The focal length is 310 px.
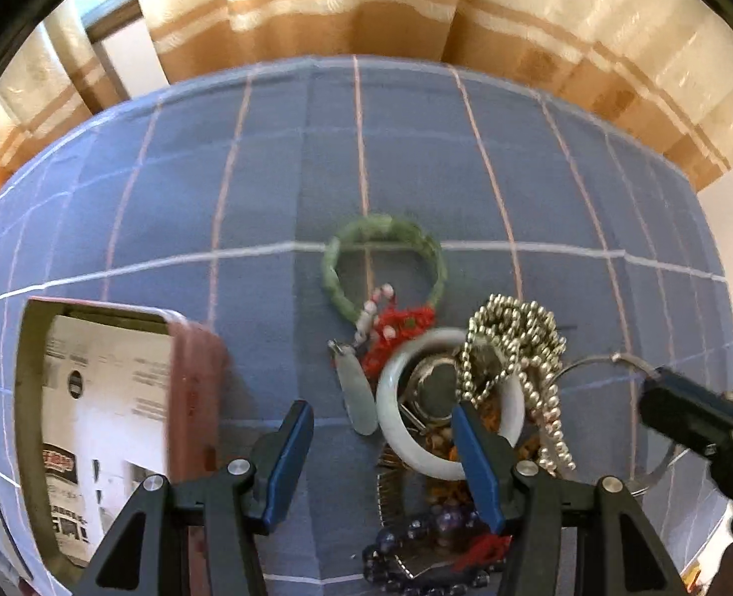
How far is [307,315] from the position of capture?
0.507 feet

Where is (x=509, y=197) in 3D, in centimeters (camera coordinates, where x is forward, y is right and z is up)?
(18.7, 9.7, 7.1)

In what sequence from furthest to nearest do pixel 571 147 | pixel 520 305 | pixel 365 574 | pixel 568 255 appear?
pixel 571 147 > pixel 568 255 > pixel 520 305 > pixel 365 574

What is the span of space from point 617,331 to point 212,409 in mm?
259

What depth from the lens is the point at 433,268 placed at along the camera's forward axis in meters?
0.16

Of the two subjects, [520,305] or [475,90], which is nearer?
[520,305]

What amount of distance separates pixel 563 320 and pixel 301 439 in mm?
164

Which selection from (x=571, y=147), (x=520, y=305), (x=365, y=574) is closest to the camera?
(x=365, y=574)

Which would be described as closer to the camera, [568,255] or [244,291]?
[244,291]

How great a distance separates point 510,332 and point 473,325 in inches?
0.87

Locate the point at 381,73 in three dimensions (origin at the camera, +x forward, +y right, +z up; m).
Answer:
(0.213, 0.010, 0.195)

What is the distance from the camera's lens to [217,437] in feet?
0.43

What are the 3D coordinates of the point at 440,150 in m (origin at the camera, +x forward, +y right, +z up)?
(0.194, 0.050, 0.104)

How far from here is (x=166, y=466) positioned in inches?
3.40

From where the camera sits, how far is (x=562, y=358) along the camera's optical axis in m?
0.16

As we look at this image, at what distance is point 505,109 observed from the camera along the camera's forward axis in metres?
0.22

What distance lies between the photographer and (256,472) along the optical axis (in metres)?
0.07

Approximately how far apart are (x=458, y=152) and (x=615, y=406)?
209 millimetres

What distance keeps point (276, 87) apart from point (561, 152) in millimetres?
246

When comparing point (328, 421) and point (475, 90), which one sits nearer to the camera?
point (328, 421)

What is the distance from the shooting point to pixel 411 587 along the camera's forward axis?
0.11 meters

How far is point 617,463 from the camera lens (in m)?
0.14

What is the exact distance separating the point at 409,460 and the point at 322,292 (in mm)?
93
